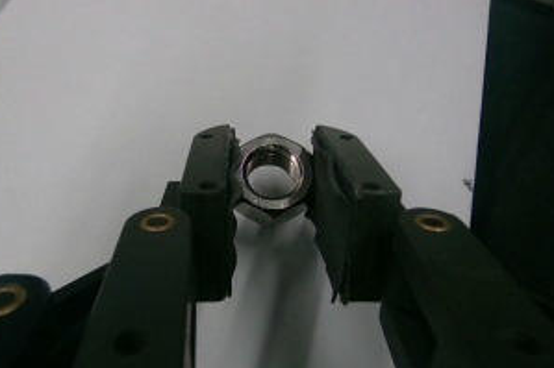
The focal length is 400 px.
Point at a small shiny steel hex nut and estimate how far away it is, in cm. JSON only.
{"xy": [269, 150], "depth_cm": 10.3}
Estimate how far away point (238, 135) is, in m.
0.125
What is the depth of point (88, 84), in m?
0.141
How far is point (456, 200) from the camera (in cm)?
11.6
